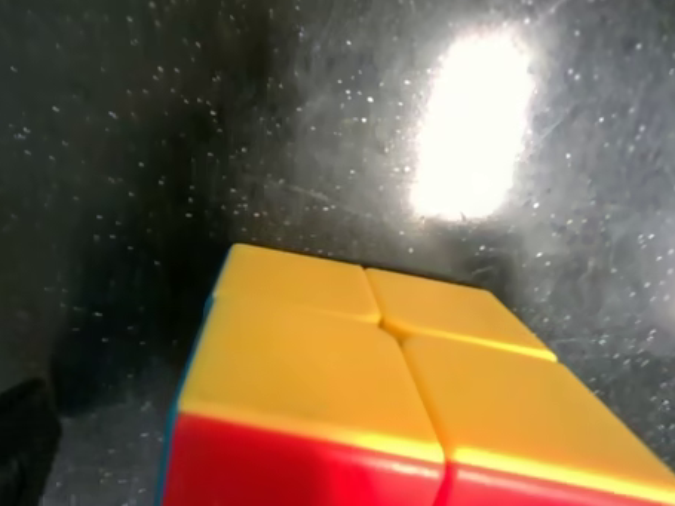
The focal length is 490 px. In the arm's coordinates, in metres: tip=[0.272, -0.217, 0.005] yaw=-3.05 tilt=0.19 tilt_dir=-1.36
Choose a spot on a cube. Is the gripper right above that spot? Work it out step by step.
Cube: at (384, 395)
Spot straight below the gripper: (281, 386)
Error right in the image: about 0.012 m
Error up in the image: about 0.026 m
Image right, in the arm's axes = (cos(yaw), sin(yaw)) = (cos(-3.05), sin(-3.05)) = (-0.996, -0.091)
Image up, in the arm's axes = (-sin(yaw), cos(yaw)) = (0.091, -0.996)
Move = error right * image right + error up * image up = 0.012 * (-0.996, -0.091) + 0.026 * (0.091, -0.996) = (-0.010, -0.027) m
Goal = tip + move = (0.272, -0.217) + (-0.010, -0.027) = (0.262, -0.244) m
Length of the move = sqrt((-0.010)^2 + (-0.027)^2) = 0.029 m
Lined up (within 0.02 m)? 0.029 >= 0.02, so no
